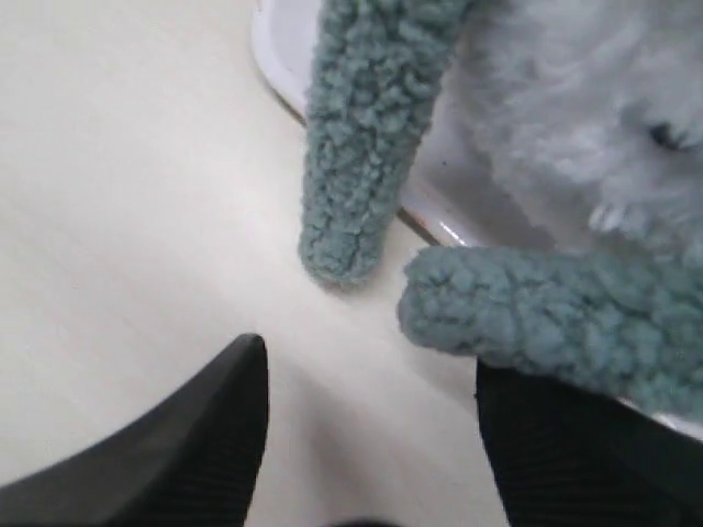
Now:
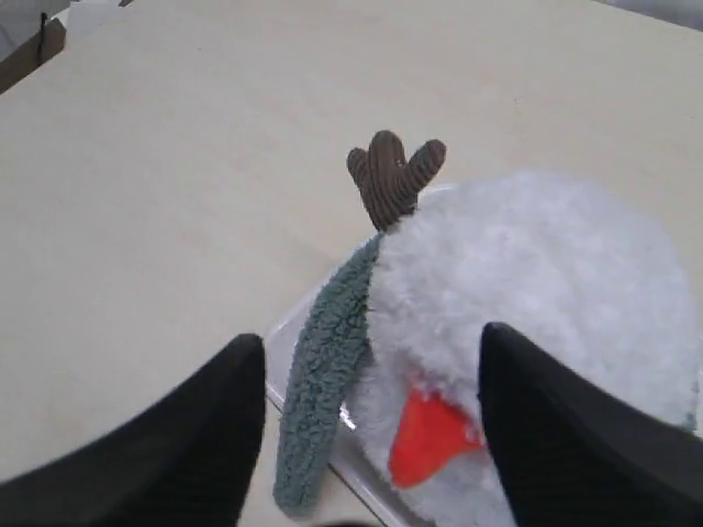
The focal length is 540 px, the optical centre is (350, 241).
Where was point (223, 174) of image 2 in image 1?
out of view
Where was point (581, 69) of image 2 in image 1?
out of view
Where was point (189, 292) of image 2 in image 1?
out of view
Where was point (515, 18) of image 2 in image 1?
out of view
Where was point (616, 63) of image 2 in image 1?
out of view
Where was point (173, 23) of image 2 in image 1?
out of view
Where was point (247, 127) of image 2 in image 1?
out of view
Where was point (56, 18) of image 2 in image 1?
out of view
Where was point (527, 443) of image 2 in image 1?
on the gripper
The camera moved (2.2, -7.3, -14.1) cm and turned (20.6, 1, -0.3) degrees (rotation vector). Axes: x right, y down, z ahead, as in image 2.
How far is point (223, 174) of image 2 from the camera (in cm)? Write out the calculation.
In image 1: out of view, so can't triangulate
Depth by eye ≈ 44.0 cm
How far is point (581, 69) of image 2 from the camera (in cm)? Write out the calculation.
In image 1: out of view, so can't triangulate
Depth by eye ≈ 46.2 cm
